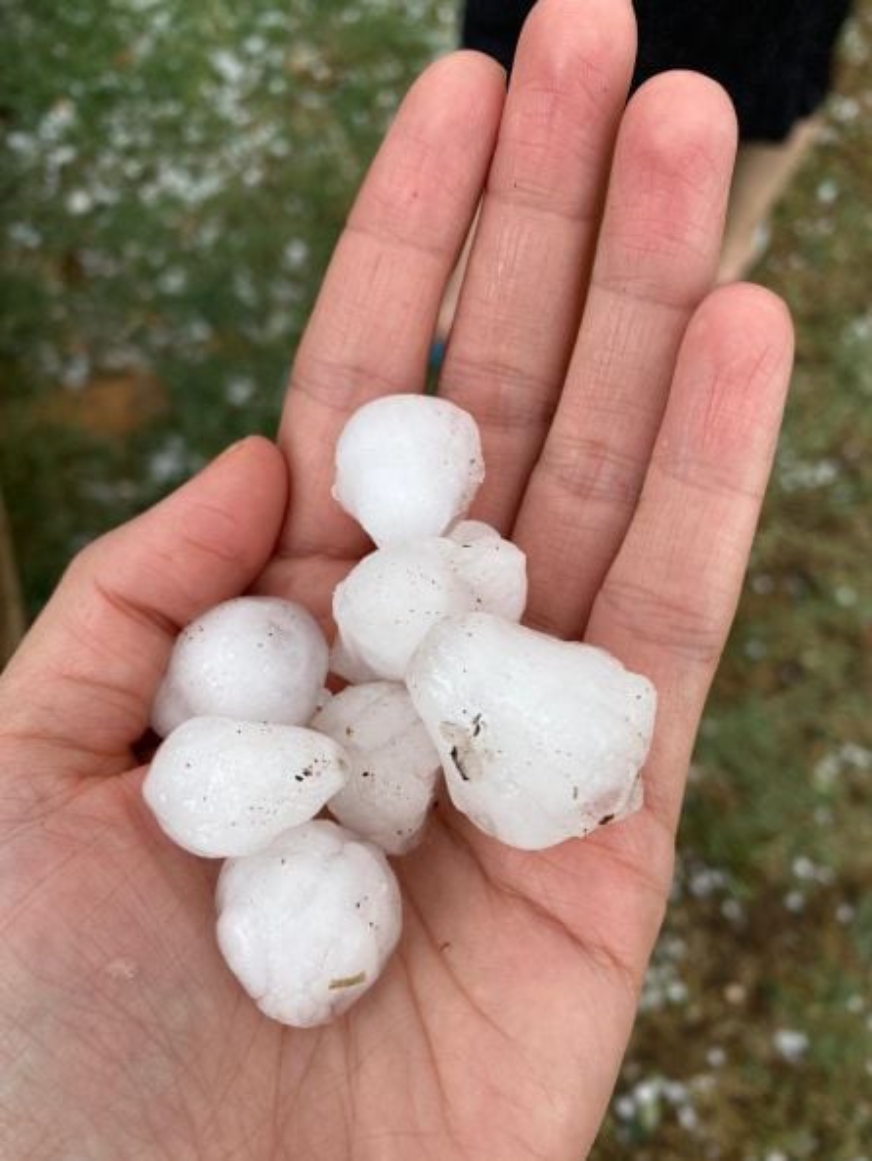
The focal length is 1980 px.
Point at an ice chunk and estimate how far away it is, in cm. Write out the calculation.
Location: (532, 728)
Endpoints: (423, 644), (636, 808)
Size in the image = sqrt((636 - 423)^2 + (808 - 644)^2) = 269 px
Actual size ≈ 3.5 cm
Depth = focal length * actual size / size in the image = 1980 * 3.5 / 269 = 25.8 cm
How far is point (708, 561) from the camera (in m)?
0.276
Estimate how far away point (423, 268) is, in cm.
29.9
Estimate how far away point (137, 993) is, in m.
0.253
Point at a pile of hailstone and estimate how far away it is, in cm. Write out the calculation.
Location: (384, 724)
Endpoints: (237, 976), (478, 436)
Size in the image = sqrt((478 - 237)^2 + (976 - 436)^2) = 591 px
Actual size ≈ 7.8 cm
Depth = focal length * actual size / size in the image = 1980 * 7.8 / 591 = 26.1 cm
